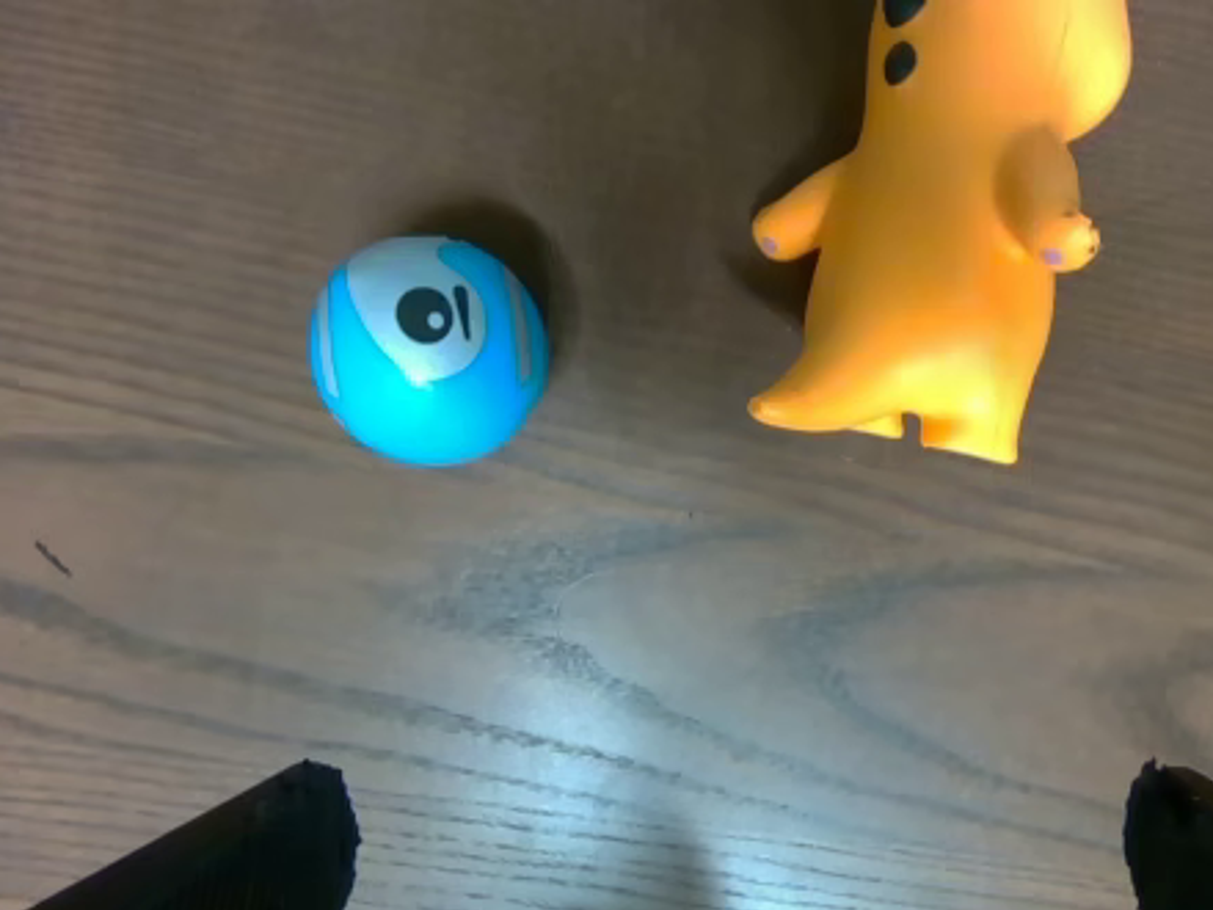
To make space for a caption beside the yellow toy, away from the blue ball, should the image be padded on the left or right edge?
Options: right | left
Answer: right
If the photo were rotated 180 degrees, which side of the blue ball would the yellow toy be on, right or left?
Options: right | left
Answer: left
